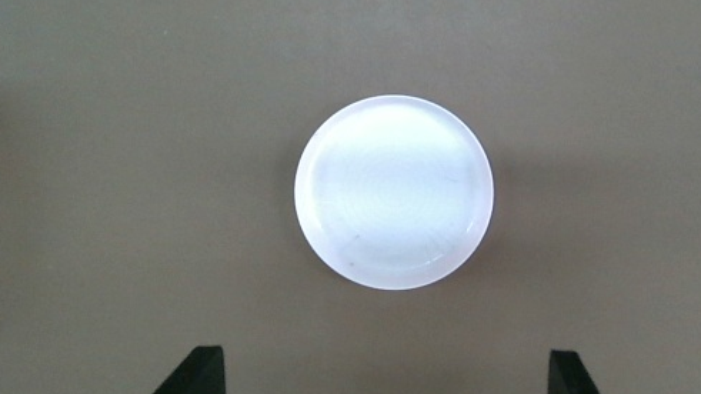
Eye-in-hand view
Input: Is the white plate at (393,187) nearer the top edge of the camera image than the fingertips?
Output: yes
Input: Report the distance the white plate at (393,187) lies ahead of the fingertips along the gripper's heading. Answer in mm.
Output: 365 millimetres
